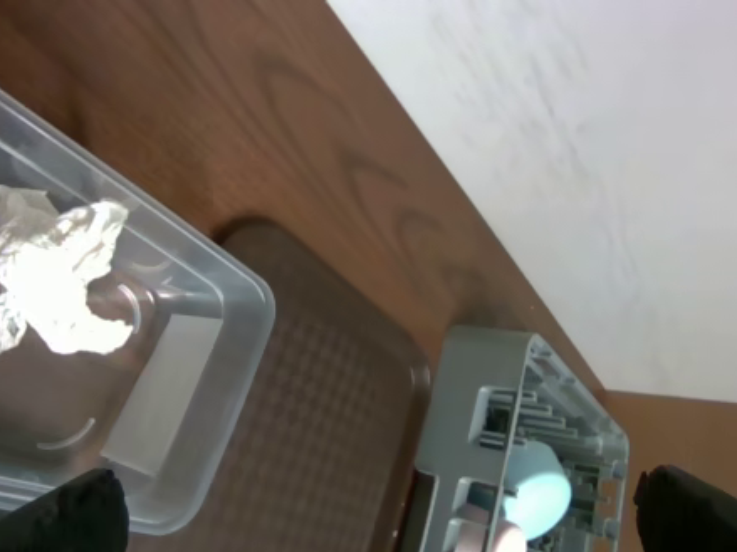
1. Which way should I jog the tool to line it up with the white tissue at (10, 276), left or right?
left
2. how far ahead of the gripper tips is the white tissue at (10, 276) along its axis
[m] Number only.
0.132
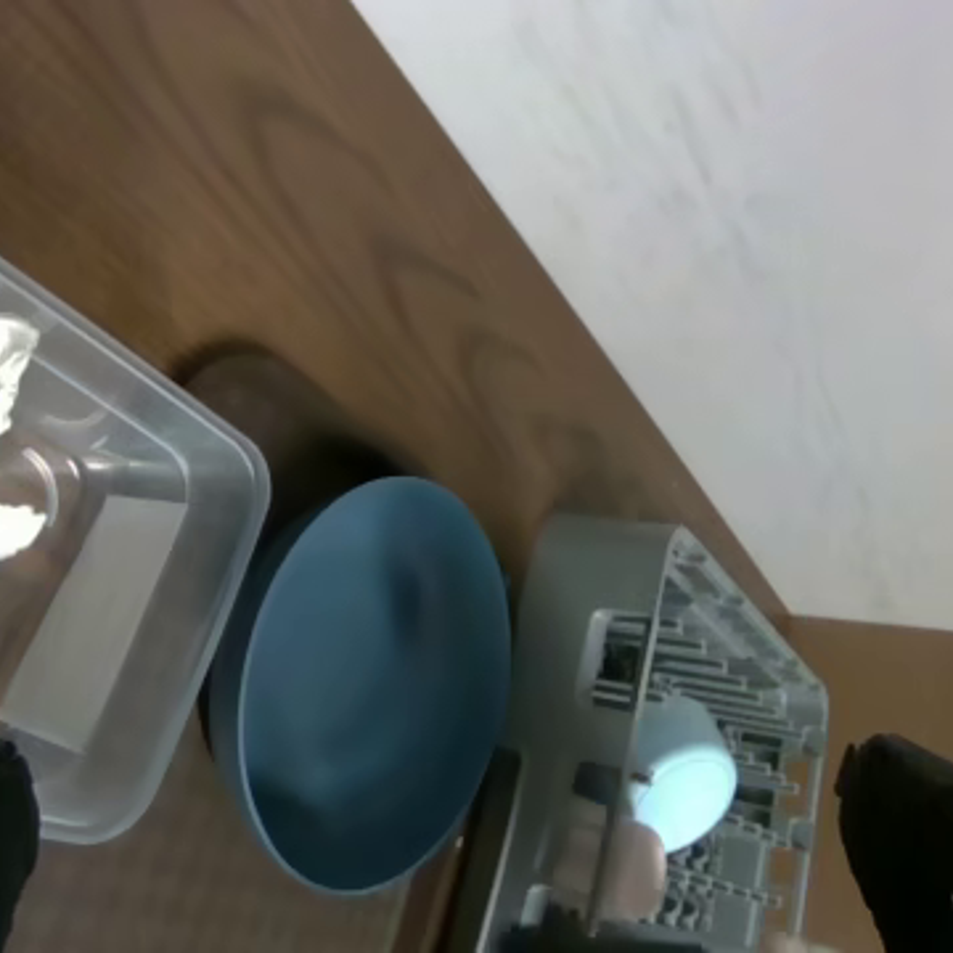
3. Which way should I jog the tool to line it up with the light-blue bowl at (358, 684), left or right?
left
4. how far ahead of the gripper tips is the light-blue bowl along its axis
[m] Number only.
0.305
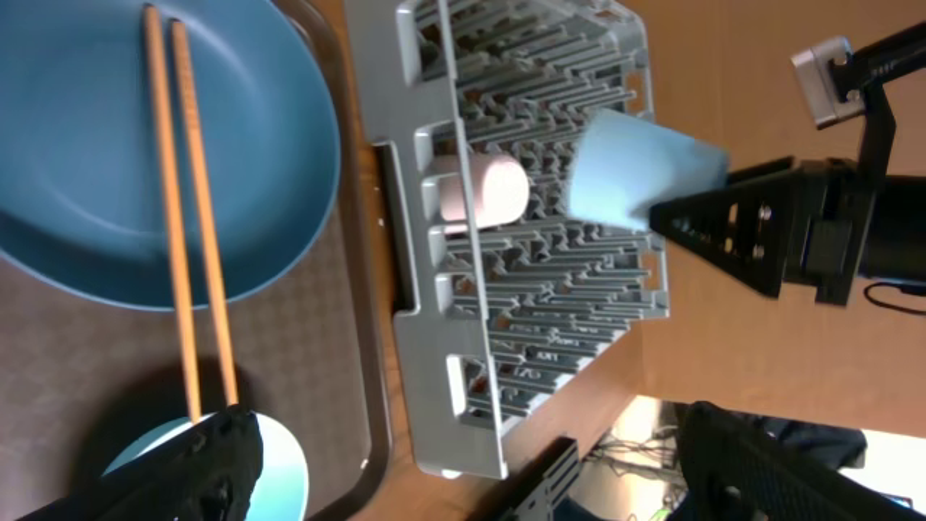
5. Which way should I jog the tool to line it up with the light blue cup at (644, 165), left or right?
right
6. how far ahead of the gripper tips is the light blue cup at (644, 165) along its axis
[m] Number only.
0.209
